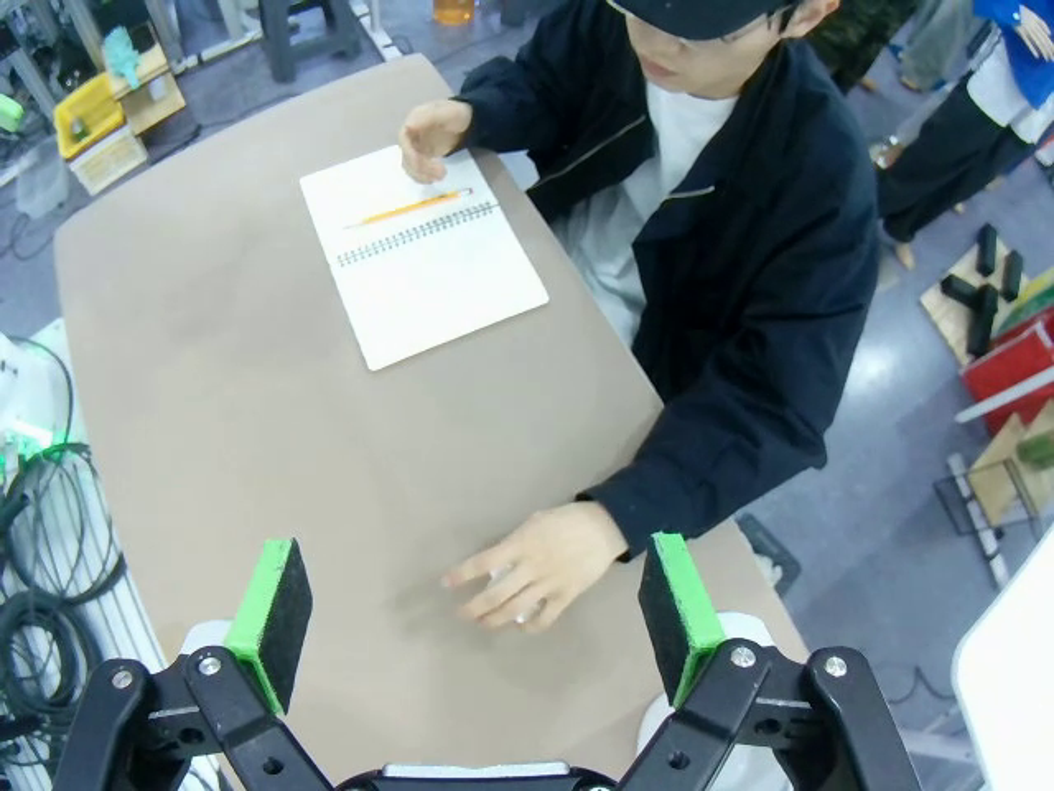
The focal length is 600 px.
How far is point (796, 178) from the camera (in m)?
0.496
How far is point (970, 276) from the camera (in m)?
1.866
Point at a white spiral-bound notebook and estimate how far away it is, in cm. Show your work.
Pixel: (430, 267)
Opposite edges: (334, 275), (501, 211)
Apparent size = sqrt((501 - 334)**2 + (275 - 211)**2) = 179 px
Physical size ~ 20.9 cm
Distance = focal length * physical size / apparent size = 600 * 20.9 / 179 = 70.1 cm
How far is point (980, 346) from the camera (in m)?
1.723
